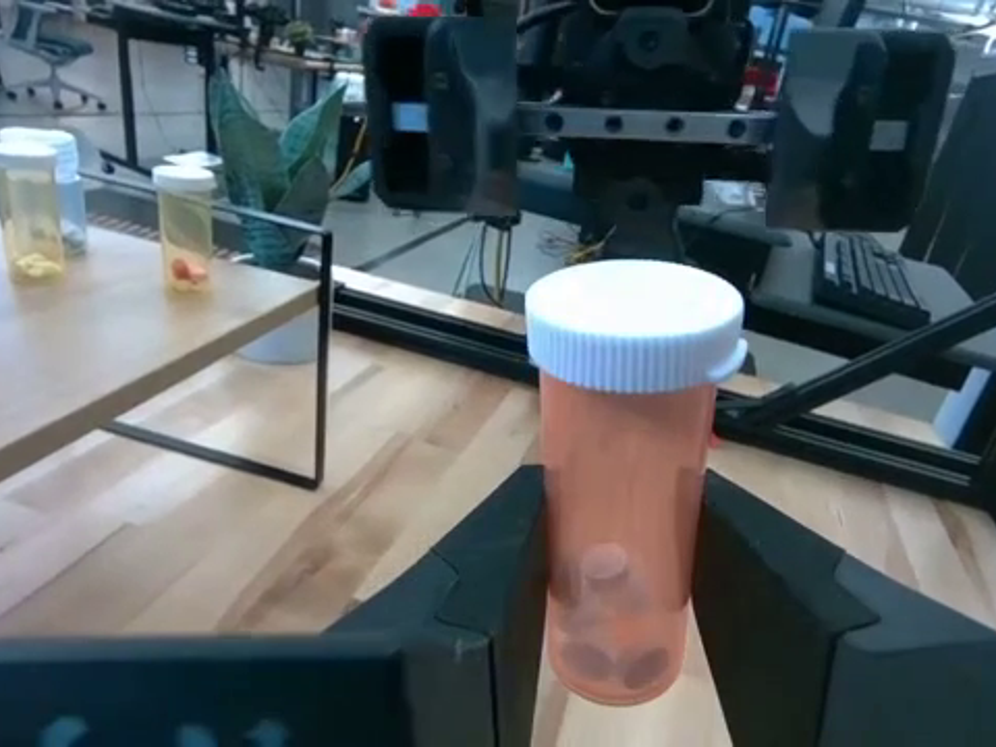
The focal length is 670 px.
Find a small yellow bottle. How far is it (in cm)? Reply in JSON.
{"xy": [183, 183], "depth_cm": 32.4}
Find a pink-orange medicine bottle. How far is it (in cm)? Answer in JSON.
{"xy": [635, 322], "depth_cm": 7.0}
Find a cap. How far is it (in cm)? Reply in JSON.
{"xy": [17, 154], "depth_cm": 30.4}
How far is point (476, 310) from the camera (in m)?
0.776
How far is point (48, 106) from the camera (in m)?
4.621
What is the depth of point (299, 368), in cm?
59.0
